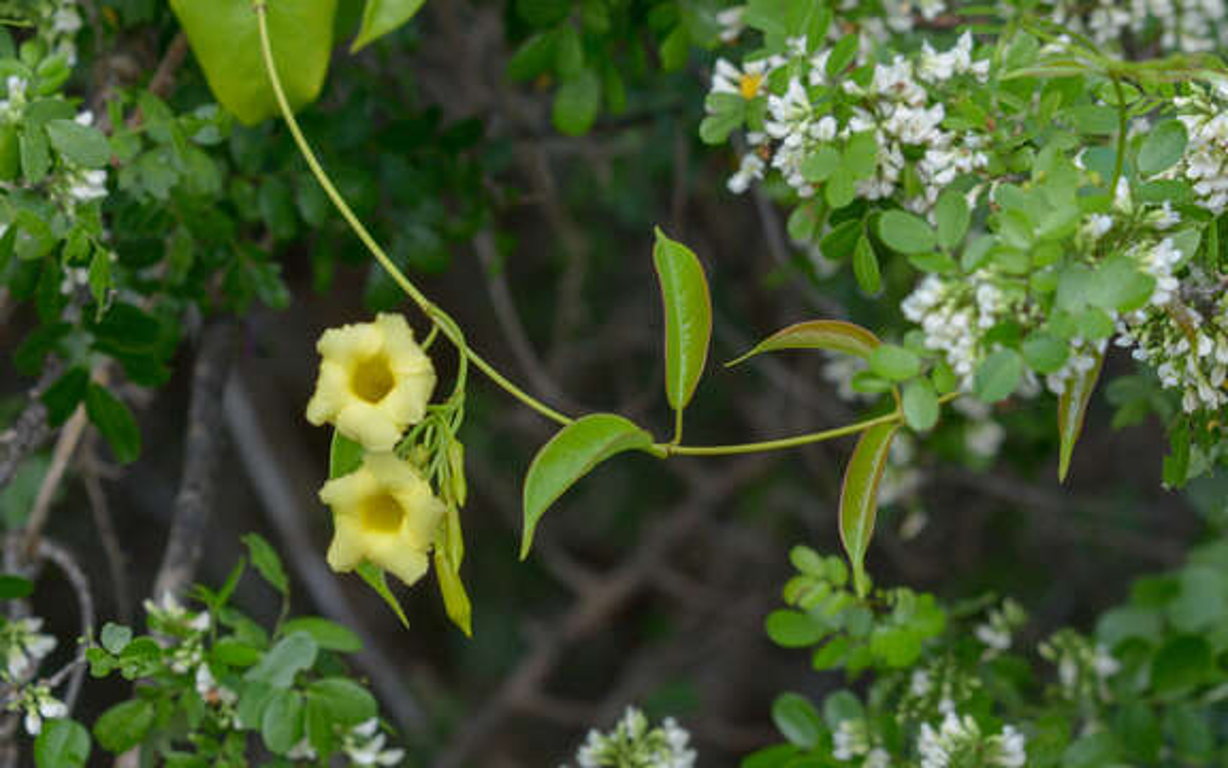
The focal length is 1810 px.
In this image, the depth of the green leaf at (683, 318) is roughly 59 cm.
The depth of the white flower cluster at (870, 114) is 62 cm.
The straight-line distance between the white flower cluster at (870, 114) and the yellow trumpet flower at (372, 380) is 20 cm.
